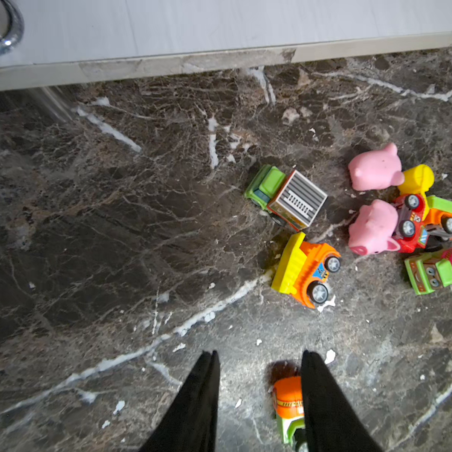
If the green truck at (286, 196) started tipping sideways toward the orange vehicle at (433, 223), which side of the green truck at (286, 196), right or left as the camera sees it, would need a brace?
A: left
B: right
B
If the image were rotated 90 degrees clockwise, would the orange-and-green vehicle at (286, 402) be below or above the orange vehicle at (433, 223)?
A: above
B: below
A
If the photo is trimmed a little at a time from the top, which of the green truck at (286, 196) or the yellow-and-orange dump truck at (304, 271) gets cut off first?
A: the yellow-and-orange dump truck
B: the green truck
B
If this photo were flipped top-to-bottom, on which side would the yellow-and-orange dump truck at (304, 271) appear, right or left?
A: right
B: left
A
